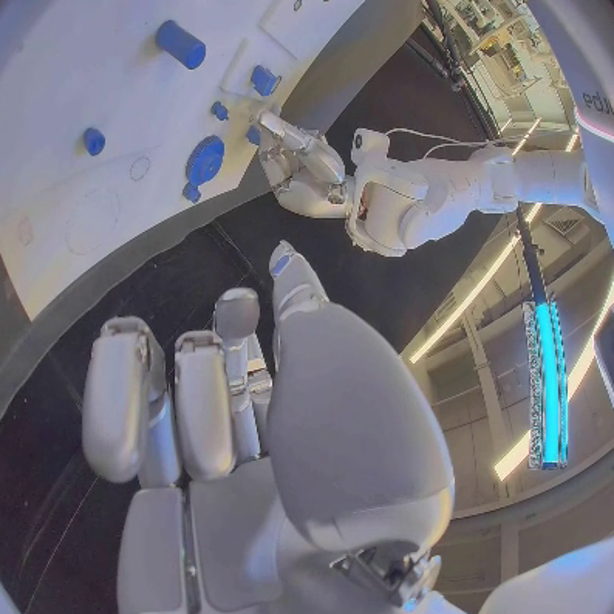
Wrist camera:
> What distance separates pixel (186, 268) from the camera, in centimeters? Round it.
66
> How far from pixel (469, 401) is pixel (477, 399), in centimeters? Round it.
11
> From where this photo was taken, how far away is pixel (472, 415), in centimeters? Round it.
204
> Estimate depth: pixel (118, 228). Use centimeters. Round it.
17
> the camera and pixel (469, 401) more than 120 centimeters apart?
yes
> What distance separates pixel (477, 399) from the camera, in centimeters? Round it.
206
